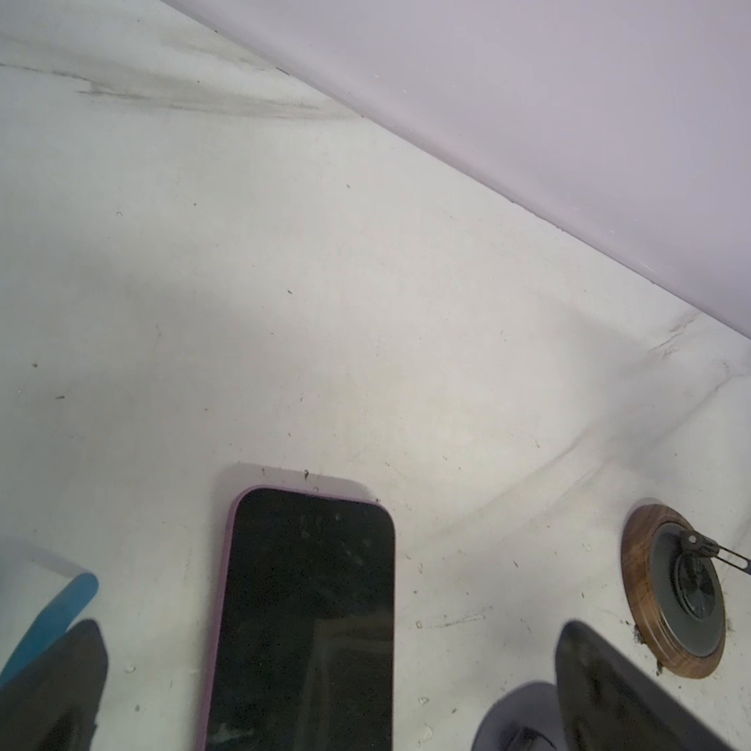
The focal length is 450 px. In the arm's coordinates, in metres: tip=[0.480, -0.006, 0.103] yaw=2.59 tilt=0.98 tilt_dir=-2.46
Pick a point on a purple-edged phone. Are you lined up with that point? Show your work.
Purple-edged phone: at (295, 724)
Spot straight below the gripper: (242, 632)
Error right in the image ≈ 0.022 m
Error up in the image ≈ -0.026 m
Image right, in the arm's axes = (cos(yaw), sin(yaw)) = (cos(2.59), sin(2.59)) = (-0.852, 0.524)
Image up, in the arm's axes = (-sin(yaw), cos(yaw)) = (-0.524, -0.852)
Move = error right * image right + error up * image up = 0.022 * (-0.852, 0.524) + (-0.026) * (-0.524, -0.852) = (-0.005, 0.034) m
Target = tip + move = (0.480, -0.006) + (-0.005, 0.034) = (0.475, 0.028) m
Distance to move = sqrt((-0.005)^2 + 0.034^2) = 0.034 m
Lined up (within 0.02 m)? 0.034 >= 0.02, so no
